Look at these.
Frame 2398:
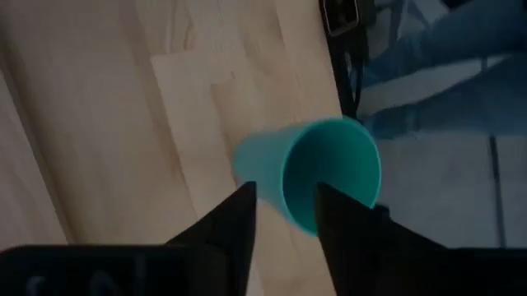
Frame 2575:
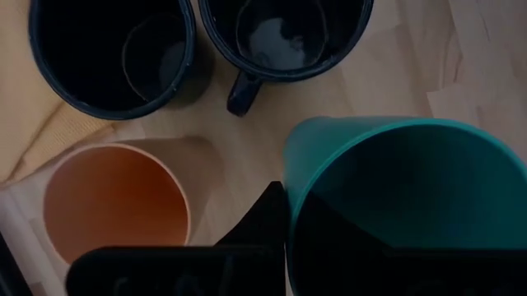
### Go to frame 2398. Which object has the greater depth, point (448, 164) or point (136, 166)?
point (448, 164)

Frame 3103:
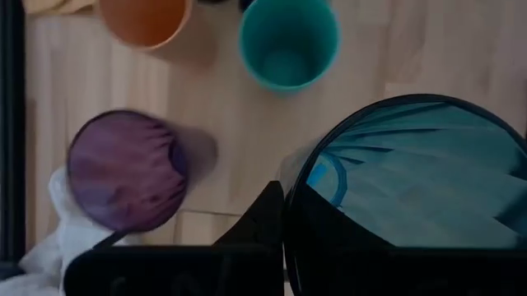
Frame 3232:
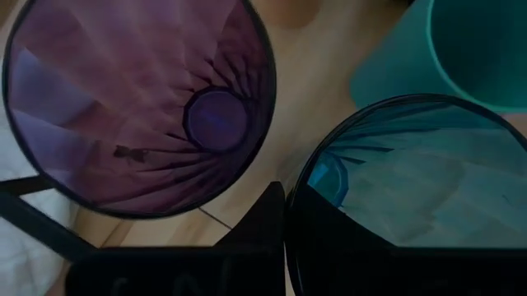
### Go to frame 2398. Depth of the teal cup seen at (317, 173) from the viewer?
23.5 centimetres

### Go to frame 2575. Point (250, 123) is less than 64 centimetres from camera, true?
yes

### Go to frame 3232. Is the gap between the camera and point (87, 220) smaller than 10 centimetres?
no

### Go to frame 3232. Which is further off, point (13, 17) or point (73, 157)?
point (13, 17)

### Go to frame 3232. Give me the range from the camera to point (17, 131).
8.7 centimetres

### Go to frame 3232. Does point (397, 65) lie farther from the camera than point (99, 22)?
yes

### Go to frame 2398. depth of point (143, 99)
24.0 centimetres

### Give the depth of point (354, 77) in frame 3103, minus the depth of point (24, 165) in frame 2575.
7.7 centimetres

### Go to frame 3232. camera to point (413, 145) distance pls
12.9 centimetres

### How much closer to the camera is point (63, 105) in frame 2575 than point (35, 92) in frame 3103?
13.5 centimetres

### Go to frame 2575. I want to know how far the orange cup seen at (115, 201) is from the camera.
17.4 centimetres

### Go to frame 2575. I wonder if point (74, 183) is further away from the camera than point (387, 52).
no

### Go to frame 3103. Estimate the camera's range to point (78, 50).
38.4 centimetres

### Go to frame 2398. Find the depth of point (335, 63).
31.7 centimetres

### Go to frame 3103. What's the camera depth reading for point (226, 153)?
34.4 centimetres

